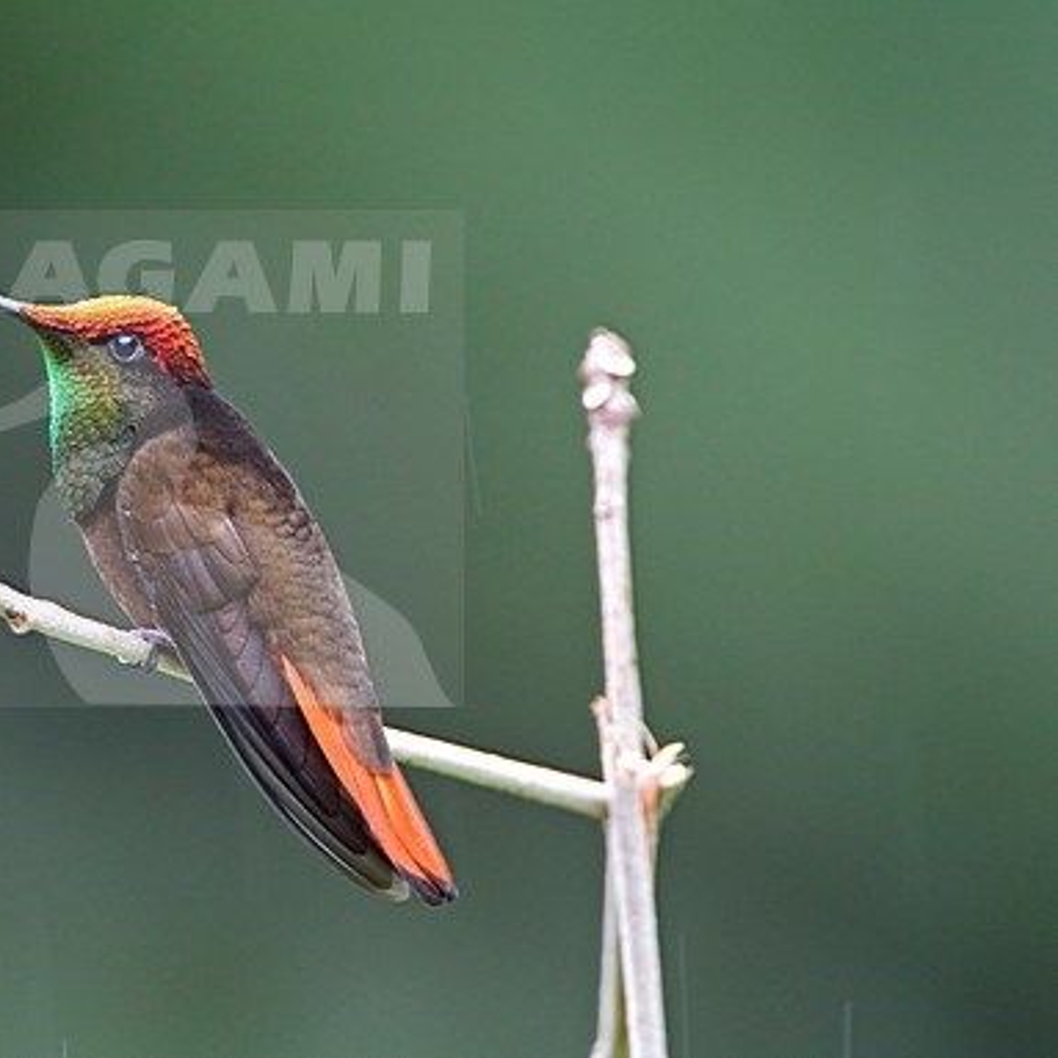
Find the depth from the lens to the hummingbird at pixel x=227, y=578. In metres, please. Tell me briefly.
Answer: About 0.342 m.
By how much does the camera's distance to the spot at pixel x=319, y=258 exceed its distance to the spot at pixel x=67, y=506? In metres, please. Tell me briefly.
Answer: About 0.069 m further away.
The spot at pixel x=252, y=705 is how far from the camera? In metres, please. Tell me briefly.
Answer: About 0.329 m from the camera.
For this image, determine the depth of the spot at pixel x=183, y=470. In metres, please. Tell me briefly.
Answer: Roughly 0.343 m.
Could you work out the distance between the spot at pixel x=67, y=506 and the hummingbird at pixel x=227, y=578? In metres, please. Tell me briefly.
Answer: 0.022 m or so.
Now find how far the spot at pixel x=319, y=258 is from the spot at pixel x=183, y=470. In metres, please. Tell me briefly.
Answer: roughly 0.085 m
